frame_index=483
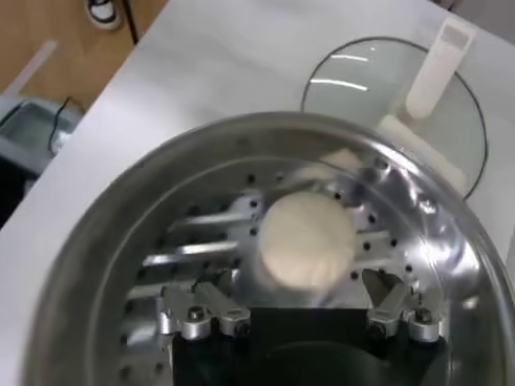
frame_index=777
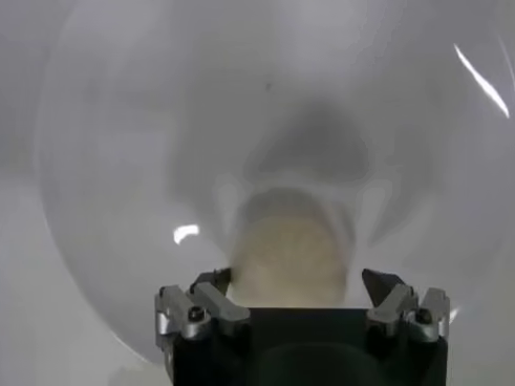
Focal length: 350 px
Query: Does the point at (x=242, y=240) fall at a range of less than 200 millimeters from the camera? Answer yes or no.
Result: No
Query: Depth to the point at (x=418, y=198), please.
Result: 246 millimeters
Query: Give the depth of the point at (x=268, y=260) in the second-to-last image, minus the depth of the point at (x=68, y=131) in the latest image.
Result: 37 millimeters
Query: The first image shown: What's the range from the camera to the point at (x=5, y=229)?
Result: 420 millimeters
